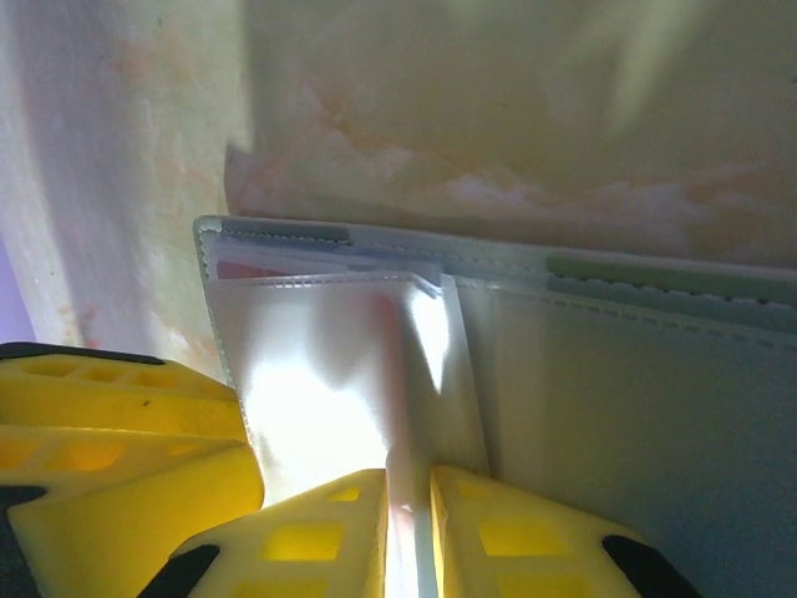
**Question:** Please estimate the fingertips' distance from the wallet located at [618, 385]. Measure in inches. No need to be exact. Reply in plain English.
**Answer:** Right now, the wallet located at [618, 385] is 2 in from the gripper tips.

